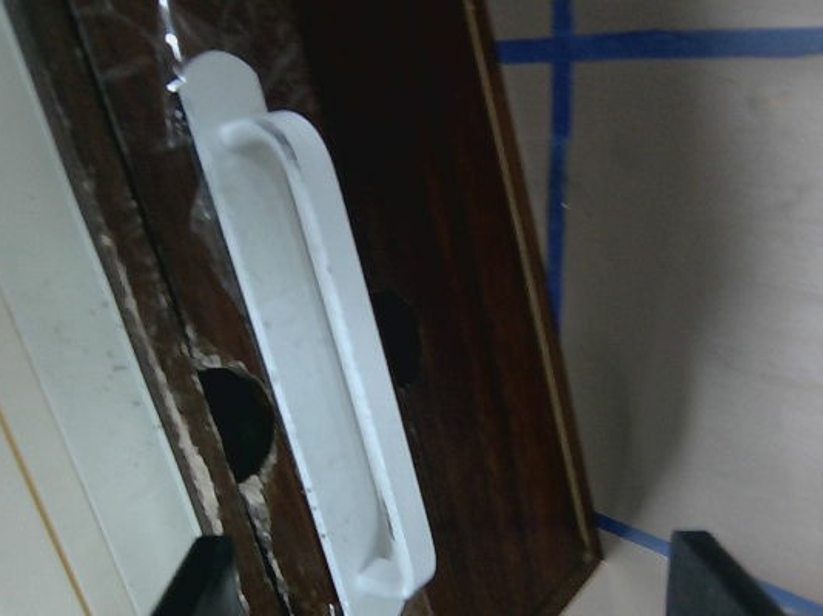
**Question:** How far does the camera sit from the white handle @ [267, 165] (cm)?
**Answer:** Close to 22 cm.

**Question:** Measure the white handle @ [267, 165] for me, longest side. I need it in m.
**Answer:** Roughly 0.19 m at its longest.

